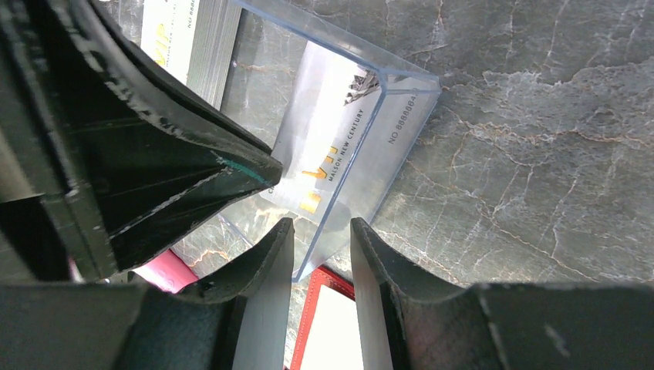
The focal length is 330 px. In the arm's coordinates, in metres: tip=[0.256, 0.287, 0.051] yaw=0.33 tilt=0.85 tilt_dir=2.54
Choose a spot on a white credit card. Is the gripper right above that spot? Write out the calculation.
White credit card: pixel (169, 15)
Going straight down, the gripper lands at: (367, 202)
Offset right in the picture ≈ -0.114 m
Offset up in the picture ≈ 0.105 m
Picture right, in the arm's axes = (cos(yaw), sin(yaw)) = (cos(0.33), sin(0.33)) = (0.946, 0.324)
Picture up, in the arm's axes = (-sin(yaw), cos(yaw)) = (-0.324, 0.946)
Move = offset right × picture right + offset up × picture up = -0.114 × (0.946, 0.324) + 0.105 × (-0.324, 0.946) = (-0.142, 0.062) m
New position = tip + move = (0.256, 0.287) + (-0.142, 0.062) = (0.114, 0.349) m
Distance to move = √((-0.142)² + 0.062²) = 0.155 m
Lined up (within 0.02 m)? 0.155 ≥ 0.02, so no
